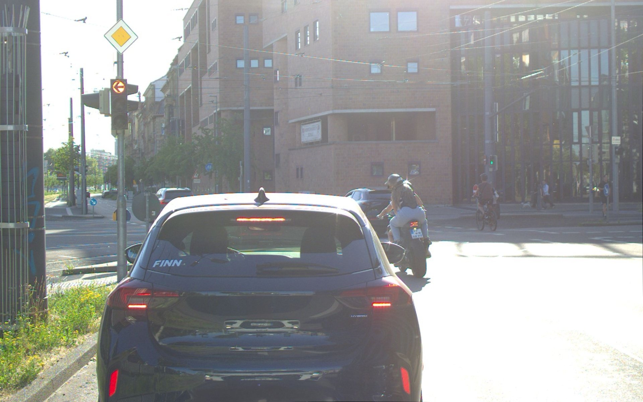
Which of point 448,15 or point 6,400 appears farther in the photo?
point 448,15

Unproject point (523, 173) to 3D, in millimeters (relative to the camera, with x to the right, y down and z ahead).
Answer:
(13022, -1479, 73189)

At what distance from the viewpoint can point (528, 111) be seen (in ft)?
240

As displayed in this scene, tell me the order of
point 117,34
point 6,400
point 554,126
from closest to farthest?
point 6,400 < point 117,34 < point 554,126

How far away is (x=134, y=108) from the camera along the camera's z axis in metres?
18.2

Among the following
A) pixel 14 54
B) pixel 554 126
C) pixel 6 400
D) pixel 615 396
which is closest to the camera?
pixel 6 400

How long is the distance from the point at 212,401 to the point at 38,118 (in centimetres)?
648

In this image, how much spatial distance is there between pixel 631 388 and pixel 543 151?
214ft

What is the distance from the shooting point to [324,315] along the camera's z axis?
5.44 meters

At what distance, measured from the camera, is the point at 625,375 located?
9.16m

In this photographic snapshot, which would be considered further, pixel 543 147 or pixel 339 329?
pixel 543 147

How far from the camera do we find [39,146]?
11.2m

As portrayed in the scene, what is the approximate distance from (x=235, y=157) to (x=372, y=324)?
242 ft

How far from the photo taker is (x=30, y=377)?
851cm

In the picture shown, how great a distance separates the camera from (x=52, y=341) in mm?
9913

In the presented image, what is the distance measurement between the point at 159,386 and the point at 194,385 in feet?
0.66

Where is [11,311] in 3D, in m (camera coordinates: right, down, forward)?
(-2.90, 1.07, 10.82)

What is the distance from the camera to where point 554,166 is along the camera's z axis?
2852 inches

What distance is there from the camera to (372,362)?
555cm

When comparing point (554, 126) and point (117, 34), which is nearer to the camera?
point (117, 34)

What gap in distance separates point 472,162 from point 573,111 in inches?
288

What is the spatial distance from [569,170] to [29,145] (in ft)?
210

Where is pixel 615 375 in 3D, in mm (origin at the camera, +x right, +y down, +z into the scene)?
(2389, 1429, 9251)
